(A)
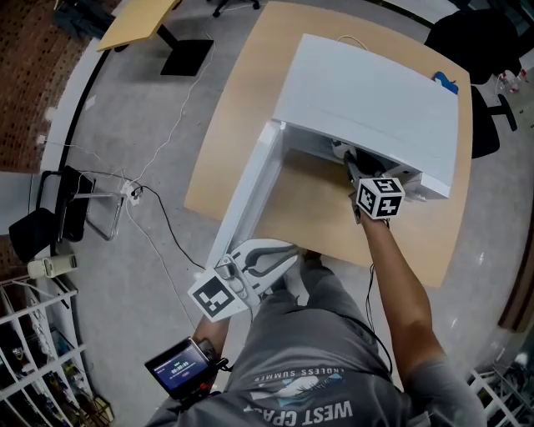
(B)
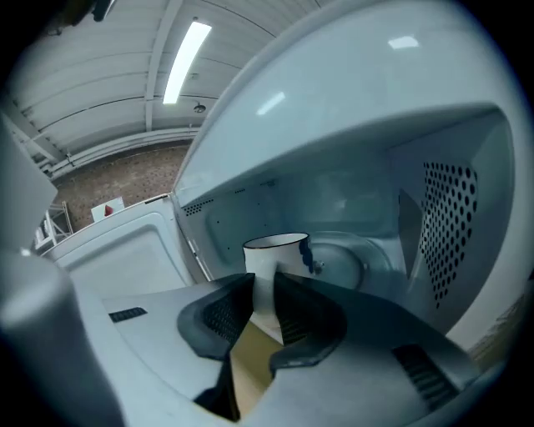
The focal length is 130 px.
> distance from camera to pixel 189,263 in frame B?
0.21 m.
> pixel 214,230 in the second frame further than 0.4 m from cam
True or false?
False.
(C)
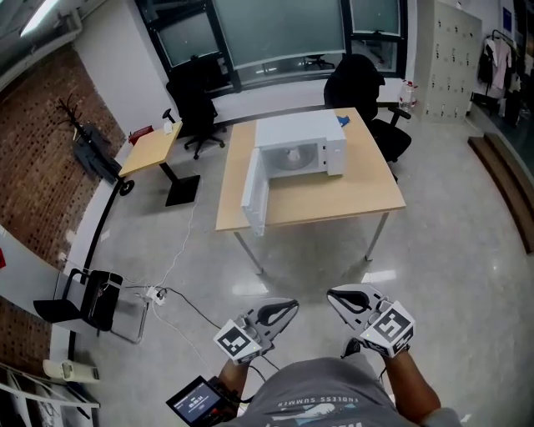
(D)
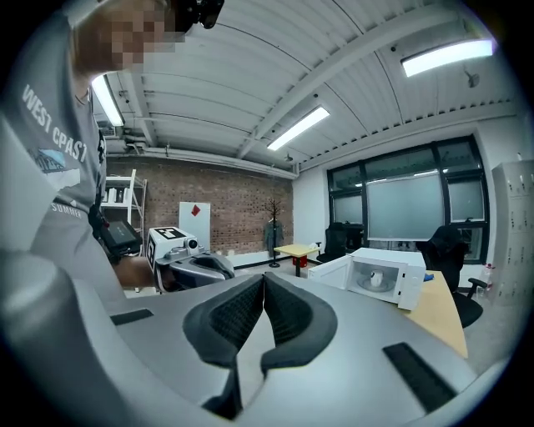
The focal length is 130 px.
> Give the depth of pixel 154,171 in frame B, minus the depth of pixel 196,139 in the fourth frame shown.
-0.32 m.
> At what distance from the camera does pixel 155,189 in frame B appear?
2.03 m.
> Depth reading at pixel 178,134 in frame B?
2.07 m.
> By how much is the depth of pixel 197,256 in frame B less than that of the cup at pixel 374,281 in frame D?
0.38 m.
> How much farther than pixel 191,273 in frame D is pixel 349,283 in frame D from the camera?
0.53 m.
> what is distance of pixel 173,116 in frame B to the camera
1.86 m.
